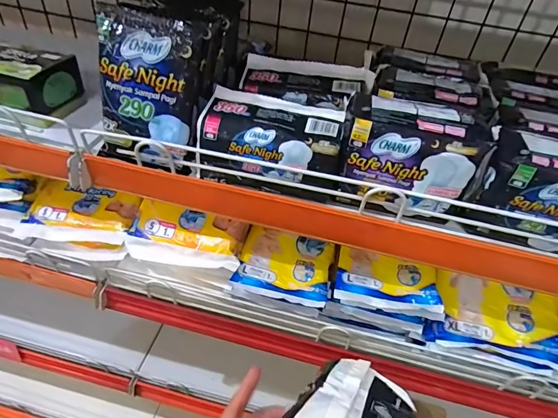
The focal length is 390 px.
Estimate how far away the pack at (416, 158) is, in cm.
37.4
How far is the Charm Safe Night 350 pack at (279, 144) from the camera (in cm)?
40.3
